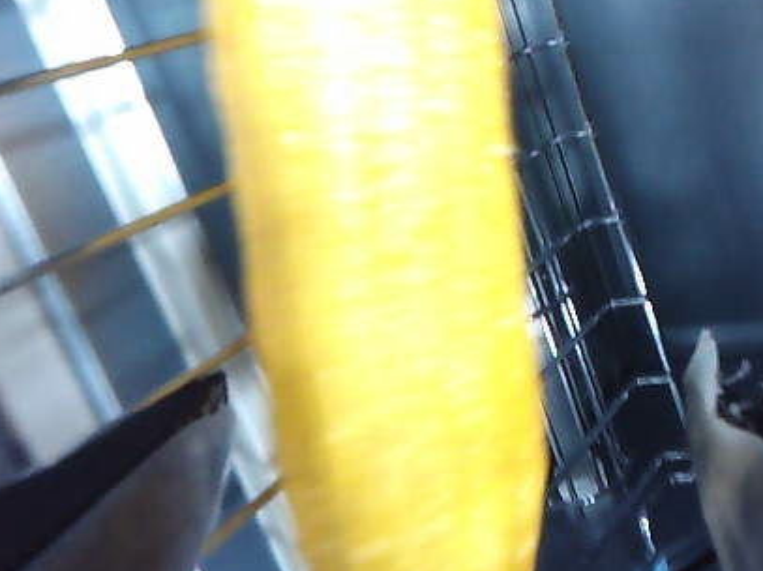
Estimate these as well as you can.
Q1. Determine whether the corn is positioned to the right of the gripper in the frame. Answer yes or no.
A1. No

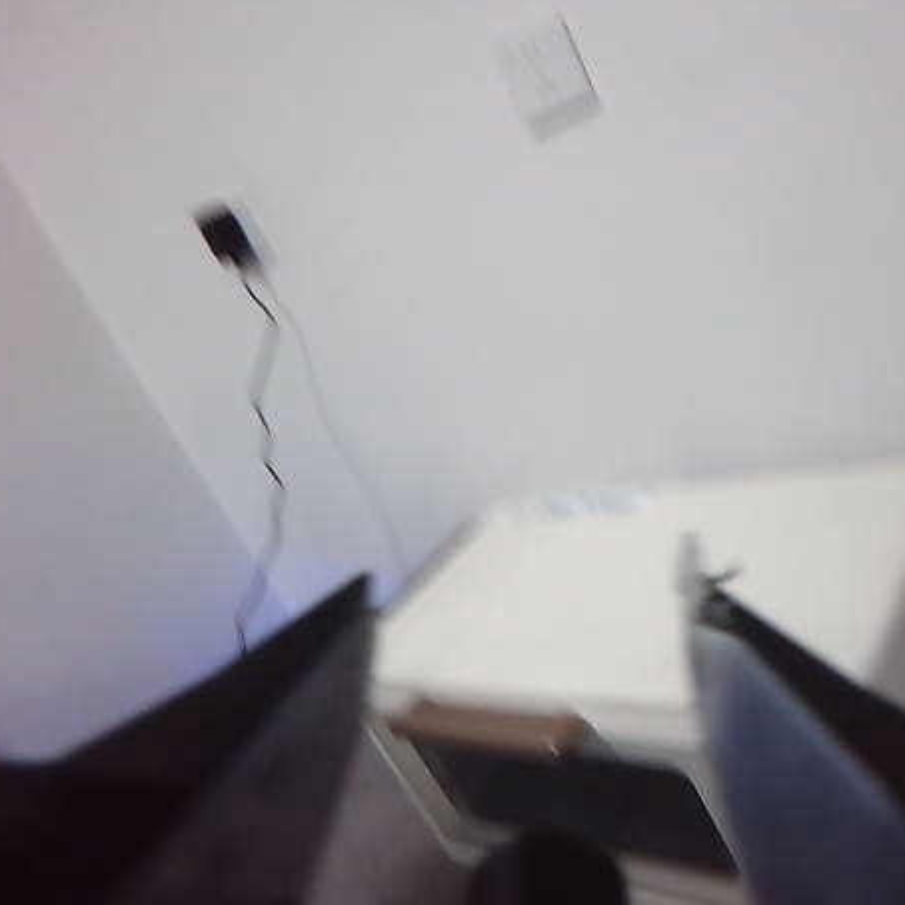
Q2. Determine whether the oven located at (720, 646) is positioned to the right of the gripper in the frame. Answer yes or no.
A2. Yes

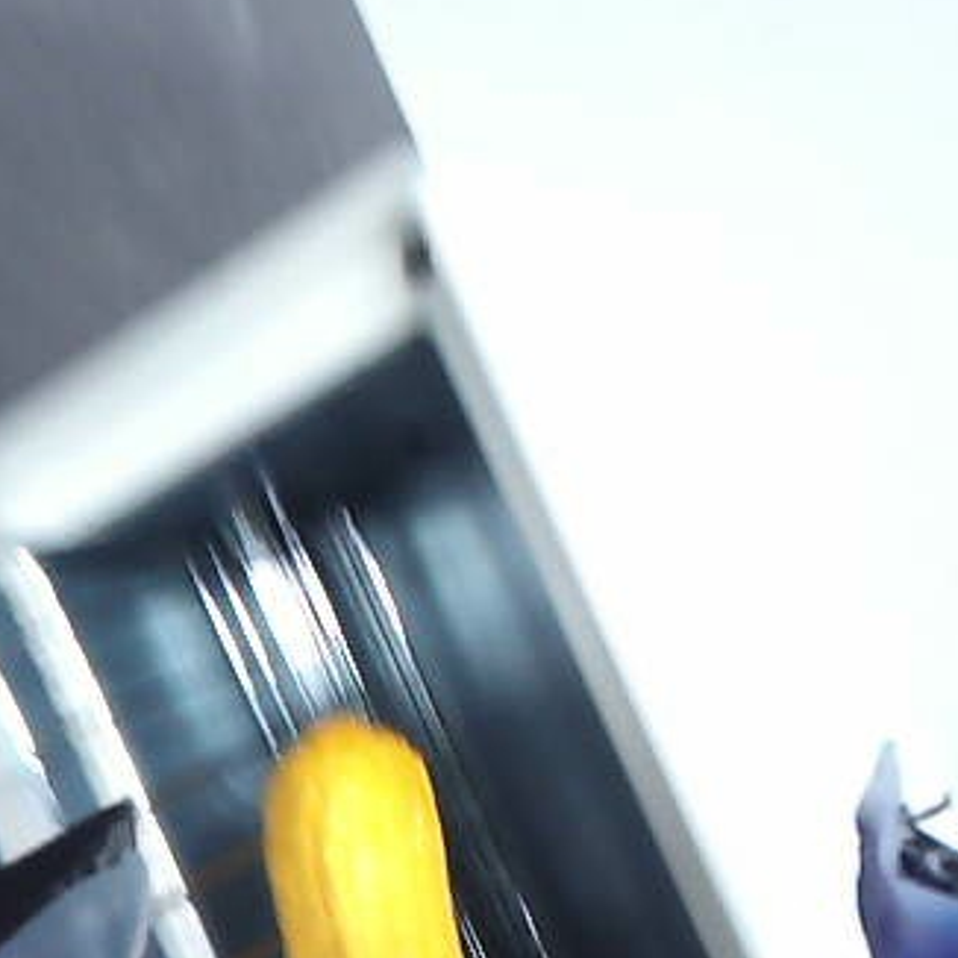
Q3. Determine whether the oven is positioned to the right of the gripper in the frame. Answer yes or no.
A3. No

